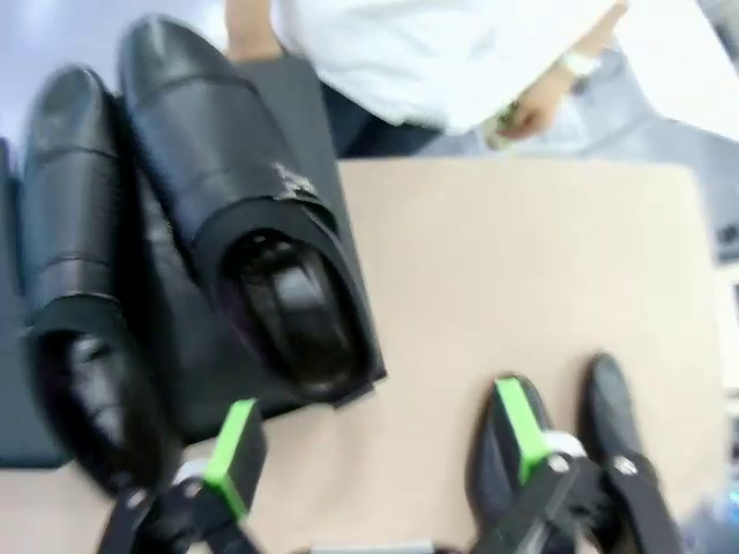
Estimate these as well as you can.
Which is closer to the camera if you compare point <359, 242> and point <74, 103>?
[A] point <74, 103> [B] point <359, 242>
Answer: A
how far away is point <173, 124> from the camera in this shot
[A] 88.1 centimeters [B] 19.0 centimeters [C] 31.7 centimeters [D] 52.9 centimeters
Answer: B
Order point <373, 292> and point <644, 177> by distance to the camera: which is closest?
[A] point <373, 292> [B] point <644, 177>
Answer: A
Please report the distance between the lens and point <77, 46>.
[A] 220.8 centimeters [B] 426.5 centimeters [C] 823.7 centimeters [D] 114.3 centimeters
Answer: D
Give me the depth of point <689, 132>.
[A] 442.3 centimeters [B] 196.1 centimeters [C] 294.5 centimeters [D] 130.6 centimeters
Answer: B
